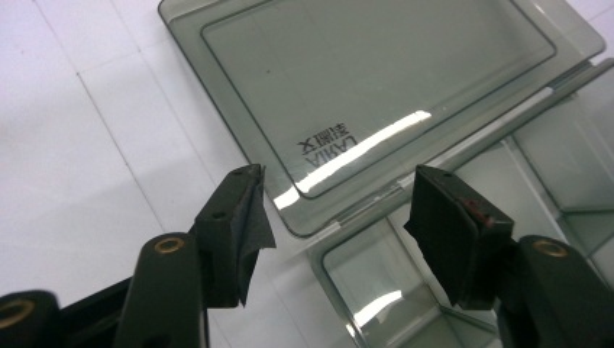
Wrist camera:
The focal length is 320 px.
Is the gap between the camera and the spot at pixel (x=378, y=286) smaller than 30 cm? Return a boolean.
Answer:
true
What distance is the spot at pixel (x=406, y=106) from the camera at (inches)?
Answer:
7 in
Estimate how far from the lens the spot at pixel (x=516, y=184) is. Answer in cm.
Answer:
14 cm
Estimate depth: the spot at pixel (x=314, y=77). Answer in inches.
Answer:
7 in
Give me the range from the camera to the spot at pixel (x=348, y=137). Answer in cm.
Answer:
17 cm
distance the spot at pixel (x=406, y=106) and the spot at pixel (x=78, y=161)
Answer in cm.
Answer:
17 cm
